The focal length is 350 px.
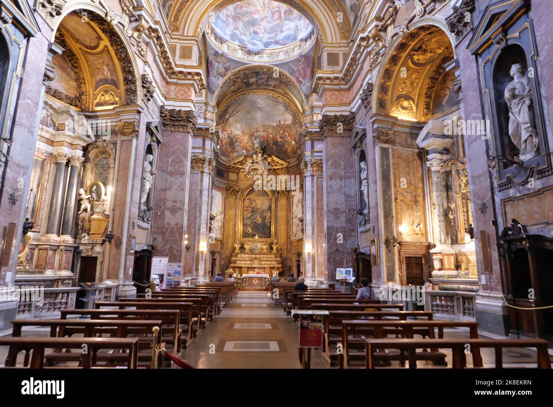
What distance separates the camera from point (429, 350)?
6.04 meters

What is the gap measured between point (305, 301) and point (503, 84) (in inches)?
260

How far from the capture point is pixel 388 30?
1342 cm

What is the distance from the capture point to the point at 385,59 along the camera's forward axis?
1318 centimetres

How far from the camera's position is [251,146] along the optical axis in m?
34.0

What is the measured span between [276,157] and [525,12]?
27.3 m

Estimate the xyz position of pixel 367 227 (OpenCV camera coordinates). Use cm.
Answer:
(386, 103, 1470)

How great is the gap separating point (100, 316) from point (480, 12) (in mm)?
11037

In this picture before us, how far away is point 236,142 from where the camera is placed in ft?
111

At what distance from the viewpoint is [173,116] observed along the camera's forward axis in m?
17.1

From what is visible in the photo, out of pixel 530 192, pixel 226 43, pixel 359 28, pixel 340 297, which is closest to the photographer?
pixel 530 192

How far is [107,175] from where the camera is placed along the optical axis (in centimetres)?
1269

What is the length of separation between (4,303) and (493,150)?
10563mm

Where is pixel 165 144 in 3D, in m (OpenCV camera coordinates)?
(-5.47, -2.90, 17.17)

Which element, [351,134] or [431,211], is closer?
[431,211]

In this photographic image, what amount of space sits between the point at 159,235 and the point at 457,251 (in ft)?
41.0

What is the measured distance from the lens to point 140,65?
527 inches

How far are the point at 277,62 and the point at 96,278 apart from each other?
22085 millimetres

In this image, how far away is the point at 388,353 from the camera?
18.7ft

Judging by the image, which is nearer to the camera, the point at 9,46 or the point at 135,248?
the point at 9,46

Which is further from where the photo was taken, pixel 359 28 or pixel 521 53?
pixel 359 28

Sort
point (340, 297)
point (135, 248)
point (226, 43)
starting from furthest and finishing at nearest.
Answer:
point (226, 43) → point (135, 248) → point (340, 297)

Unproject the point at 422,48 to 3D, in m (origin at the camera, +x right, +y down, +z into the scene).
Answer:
(5.29, -5.62, 12.59)
